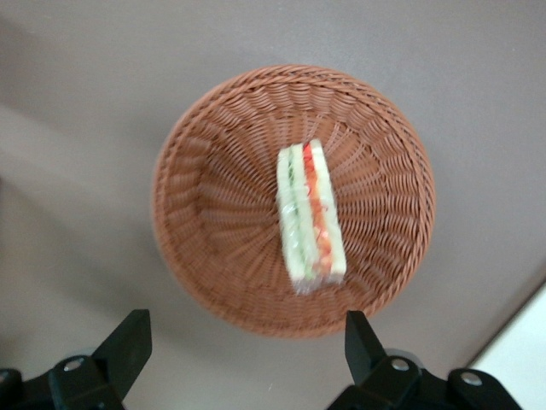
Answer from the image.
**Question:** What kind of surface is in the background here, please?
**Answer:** It is a plain, smooth grey surface.

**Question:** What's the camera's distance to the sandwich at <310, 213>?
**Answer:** 29.8 cm

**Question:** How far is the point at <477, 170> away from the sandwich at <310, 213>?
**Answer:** 21.0 cm

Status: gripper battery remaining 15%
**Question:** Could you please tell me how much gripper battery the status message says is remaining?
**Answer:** The gripper battery has 15% remaining.

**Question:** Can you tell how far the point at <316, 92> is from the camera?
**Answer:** 32.1 cm

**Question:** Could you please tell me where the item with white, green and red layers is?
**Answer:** Inside the woven basket

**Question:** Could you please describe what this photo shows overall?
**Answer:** The photo looks down on a round, brown woven basket with a wrapped sandwich lying in it. The basket rests on a plain grey surface. Two black gripper fingers reach in from the bottom edge, and a white area shows in the lower right corner.

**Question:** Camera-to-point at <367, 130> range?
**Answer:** 33.9 cm

